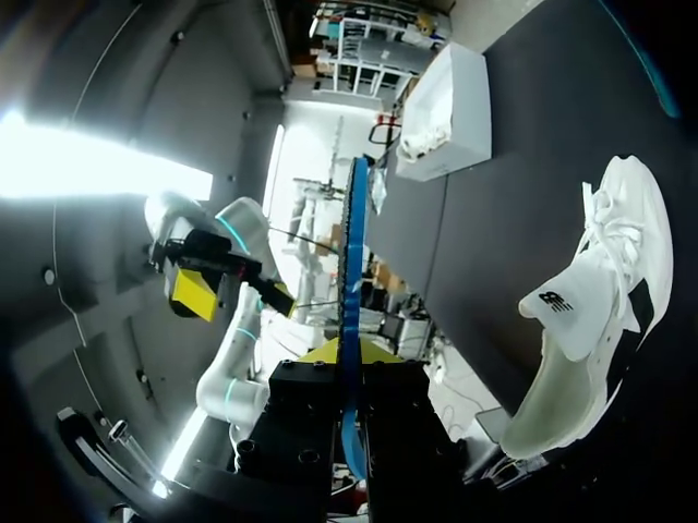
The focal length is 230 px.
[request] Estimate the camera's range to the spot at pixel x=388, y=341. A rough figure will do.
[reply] 2088 mm
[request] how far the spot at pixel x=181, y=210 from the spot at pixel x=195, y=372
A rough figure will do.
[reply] 4553 mm
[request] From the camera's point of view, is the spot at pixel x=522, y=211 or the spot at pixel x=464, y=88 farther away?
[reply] The spot at pixel x=464, y=88
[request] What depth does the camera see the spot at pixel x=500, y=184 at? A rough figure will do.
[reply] 341 mm
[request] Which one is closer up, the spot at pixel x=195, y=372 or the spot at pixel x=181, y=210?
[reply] The spot at pixel x=181, y=210
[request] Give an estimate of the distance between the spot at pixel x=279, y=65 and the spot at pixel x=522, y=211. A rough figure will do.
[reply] 5331 mm
